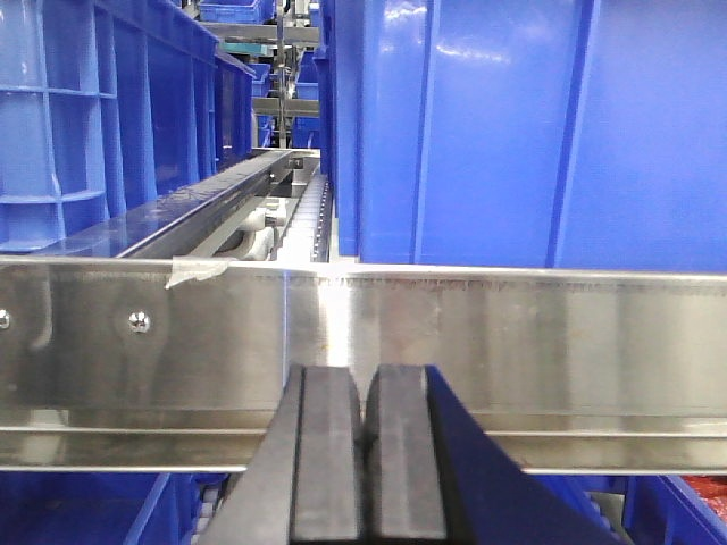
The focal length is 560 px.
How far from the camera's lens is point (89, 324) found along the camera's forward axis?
239 millimetres

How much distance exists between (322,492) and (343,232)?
0.706 ft

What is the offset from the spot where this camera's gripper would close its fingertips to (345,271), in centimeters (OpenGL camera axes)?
(-0.7, 2.2, -12.8)

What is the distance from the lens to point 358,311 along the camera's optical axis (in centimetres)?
24.9

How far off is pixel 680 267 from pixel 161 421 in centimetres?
25.1

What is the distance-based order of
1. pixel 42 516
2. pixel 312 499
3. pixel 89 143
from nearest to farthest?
pixel 312 499, pixel 89 143, pixel 42 516

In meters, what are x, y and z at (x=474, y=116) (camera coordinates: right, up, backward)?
(0.050, 0.061, -0.251)

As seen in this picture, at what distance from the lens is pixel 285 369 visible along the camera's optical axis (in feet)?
0.808

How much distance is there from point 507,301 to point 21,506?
98.6 centimetres

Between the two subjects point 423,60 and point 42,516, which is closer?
point 423,60

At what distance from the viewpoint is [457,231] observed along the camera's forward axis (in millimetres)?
266

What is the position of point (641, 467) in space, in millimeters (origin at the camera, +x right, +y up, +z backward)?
(130, -99, -264)

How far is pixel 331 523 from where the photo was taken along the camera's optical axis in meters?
0.070

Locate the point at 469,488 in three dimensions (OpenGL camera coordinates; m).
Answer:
(0.015, -0.033, -0.079)

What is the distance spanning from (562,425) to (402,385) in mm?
181

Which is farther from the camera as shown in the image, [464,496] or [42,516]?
[42,516]

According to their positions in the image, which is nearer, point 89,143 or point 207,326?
point 207,326

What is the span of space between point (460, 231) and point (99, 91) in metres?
0.215

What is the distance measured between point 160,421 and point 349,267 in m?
0.107

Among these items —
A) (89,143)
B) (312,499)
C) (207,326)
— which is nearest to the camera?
(312,499)

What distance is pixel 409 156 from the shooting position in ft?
0.828

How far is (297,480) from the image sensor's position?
3.11 inches

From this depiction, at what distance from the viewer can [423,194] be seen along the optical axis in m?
0.256

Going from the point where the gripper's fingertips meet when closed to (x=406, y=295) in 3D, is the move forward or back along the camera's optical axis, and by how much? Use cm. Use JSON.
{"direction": "forward", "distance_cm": 13.1}

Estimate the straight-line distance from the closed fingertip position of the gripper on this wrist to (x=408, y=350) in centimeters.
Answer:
13.3

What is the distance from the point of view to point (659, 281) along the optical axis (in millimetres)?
254

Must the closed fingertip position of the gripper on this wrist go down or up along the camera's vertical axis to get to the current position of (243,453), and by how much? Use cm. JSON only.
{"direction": "down", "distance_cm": 6.2}
